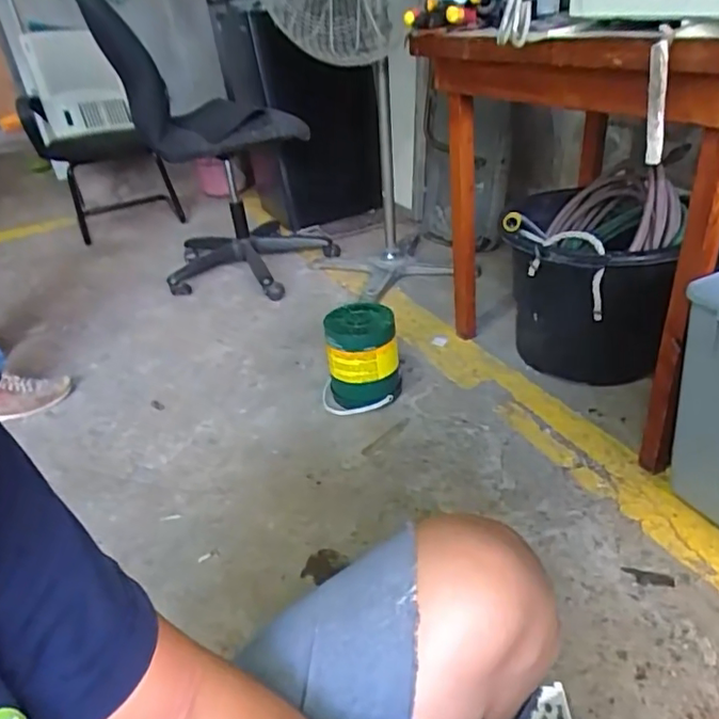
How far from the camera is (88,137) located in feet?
7.962

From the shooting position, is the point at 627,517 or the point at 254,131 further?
the point at 254,131

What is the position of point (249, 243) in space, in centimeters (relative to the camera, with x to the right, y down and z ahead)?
(-37.9, -39.7, 205.2)

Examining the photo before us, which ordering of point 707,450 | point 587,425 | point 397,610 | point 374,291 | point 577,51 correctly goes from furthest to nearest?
point 374,291
point 587,425
point 707,450
point 577,51
point 397,610

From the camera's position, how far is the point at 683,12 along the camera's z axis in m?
0.789

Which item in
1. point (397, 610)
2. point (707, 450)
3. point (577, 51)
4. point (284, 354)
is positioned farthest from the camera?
point (284, 354)

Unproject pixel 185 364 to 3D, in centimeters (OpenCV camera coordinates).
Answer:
(-49.5, 1.4, 169.9)

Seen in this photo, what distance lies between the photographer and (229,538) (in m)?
1.098

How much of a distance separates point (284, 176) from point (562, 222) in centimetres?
122.1

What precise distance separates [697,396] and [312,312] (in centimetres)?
113.0

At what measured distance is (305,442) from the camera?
132.8cm

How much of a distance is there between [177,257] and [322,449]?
4.636 ft

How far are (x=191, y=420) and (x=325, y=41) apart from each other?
3.897 ft

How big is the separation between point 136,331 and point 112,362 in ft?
0.658

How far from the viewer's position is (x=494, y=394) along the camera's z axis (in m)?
1.412

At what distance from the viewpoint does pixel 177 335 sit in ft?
6.032

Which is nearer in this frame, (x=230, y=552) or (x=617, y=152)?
(x=230, y=552)

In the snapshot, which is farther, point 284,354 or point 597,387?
point 284,354

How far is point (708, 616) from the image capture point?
2.880ft

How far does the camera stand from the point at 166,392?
1.553 m

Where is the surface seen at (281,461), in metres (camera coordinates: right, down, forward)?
(-0.169, 0.219, 1.288)

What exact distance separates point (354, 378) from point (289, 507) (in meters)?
0.347

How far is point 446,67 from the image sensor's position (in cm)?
126.5
